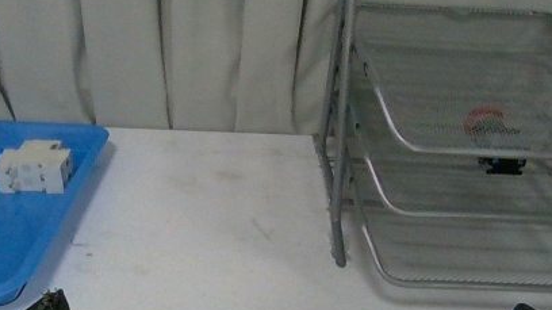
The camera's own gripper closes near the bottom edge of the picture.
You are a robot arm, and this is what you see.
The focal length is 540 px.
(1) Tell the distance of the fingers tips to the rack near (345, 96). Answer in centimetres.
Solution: Roughly 41.8 centimeters.
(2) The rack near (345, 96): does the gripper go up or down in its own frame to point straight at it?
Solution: Down.
